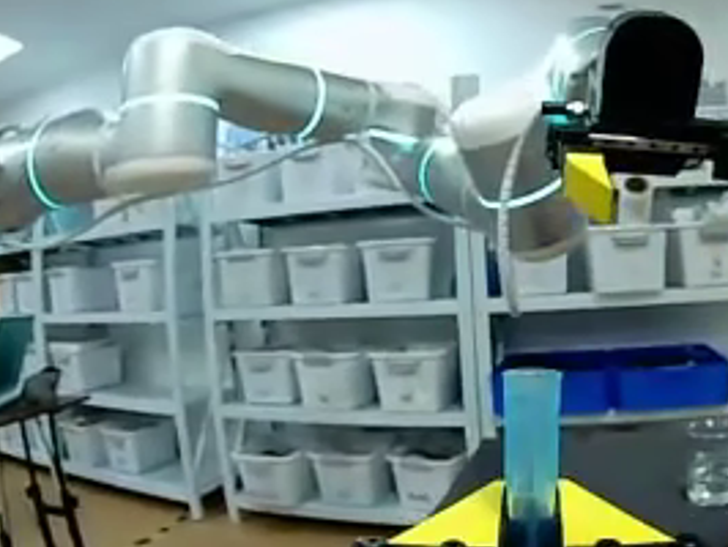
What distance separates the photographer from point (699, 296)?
5.705 feet

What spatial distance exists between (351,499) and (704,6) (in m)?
2.766

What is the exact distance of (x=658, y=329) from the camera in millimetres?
2276

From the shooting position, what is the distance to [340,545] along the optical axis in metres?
2.156

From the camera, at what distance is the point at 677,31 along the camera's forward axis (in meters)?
0.302

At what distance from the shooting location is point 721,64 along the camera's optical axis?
216.1 cm

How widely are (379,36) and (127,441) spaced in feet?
8.065

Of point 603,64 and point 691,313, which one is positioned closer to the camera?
point 603,64

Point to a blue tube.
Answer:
(529, 463)

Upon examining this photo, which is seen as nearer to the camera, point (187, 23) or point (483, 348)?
point (483, 348)

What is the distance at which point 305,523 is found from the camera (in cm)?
242.2

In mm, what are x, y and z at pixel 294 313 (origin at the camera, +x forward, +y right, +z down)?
(2347, -288, 157)

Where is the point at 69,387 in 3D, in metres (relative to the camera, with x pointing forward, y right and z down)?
(2.910, -1.699, 0.601)

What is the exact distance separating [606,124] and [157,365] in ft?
10.703

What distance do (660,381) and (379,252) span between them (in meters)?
1.136

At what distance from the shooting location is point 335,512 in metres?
2.274

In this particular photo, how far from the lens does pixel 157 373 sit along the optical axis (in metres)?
3.222
